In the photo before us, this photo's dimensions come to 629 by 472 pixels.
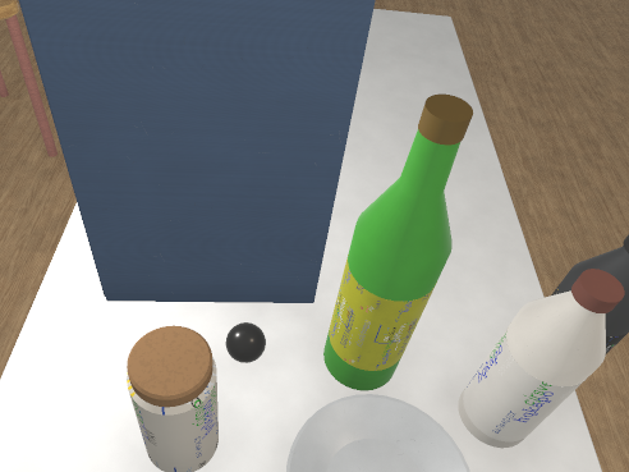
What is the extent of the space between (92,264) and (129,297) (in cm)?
7.1

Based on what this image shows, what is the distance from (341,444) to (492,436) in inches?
5.51

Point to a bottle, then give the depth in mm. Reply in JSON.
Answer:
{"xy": [396, 255], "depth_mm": 397}

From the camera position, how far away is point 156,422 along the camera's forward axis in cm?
37.7

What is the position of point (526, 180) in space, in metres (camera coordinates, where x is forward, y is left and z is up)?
(1.817, -0.689, 0.177)

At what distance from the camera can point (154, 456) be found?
0.43 meters

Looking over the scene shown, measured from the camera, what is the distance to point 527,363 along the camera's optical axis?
42.5 cm

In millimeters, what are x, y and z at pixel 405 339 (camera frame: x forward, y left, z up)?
(483, -81, -92)

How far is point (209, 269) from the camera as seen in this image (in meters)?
0.55

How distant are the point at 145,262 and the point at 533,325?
356 millimetres

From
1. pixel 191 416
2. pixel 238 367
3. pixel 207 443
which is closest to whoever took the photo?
pixel 191 416

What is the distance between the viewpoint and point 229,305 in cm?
58.6

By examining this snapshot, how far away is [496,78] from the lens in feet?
7.39

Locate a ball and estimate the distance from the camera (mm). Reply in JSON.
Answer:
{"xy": [246, 342], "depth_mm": 514}

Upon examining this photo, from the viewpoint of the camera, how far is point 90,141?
420 mm

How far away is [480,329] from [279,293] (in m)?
0.23

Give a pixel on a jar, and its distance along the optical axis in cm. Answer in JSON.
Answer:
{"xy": [175, 398], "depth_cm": 35.6}

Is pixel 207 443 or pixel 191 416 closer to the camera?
pixel 191 416

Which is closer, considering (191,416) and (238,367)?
(191,416)

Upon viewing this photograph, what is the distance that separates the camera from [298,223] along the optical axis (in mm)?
507
